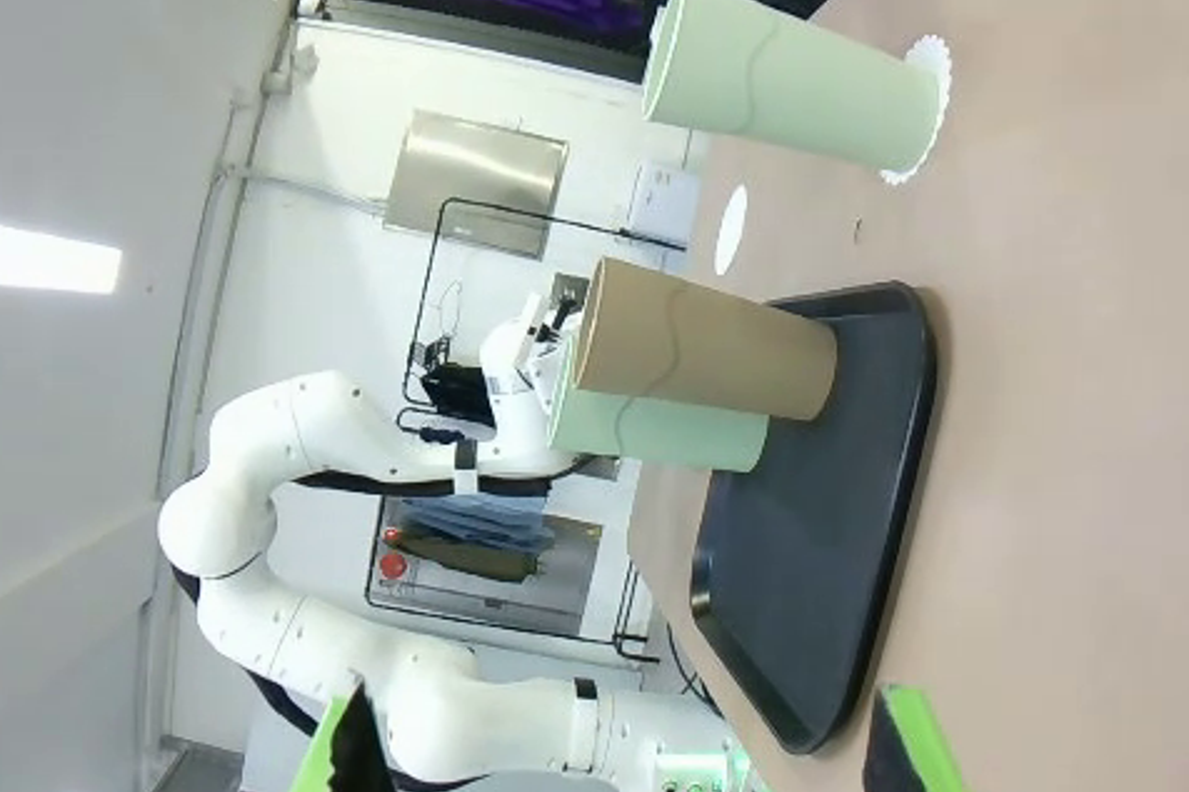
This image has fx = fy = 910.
Hey, how wide's the tan cup at (665, 336), in metres?
=> 0.069 meters
What's the distance between the tan cup at (665, 336) and the white lacy paper doily at (927, 53), in metres?
=> 0.236 meters
Identify the one closer to the camera: the tan cup at (665, 336) or the pale green cup at (743, 71).
=> the pale green cup
